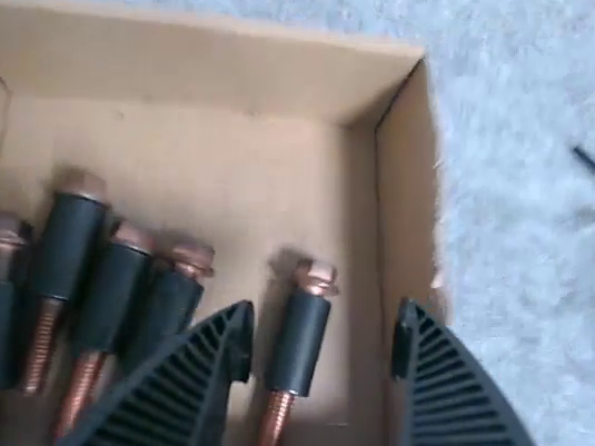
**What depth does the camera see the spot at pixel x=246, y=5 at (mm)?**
Approximately 231 mm.

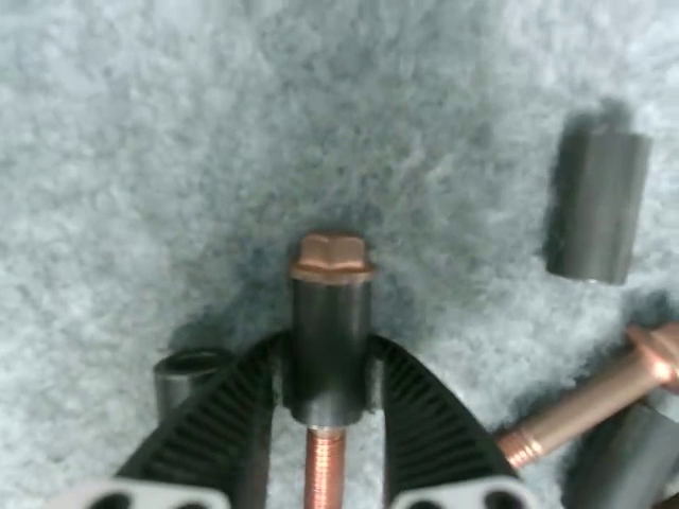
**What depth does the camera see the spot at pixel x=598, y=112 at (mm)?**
Approximately 112 mm.

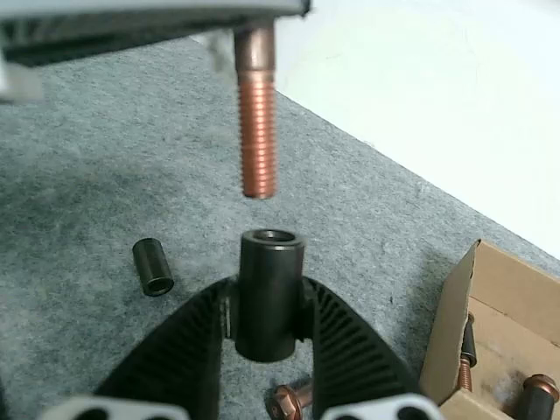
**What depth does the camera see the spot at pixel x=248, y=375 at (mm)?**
Approximately 215 mm.

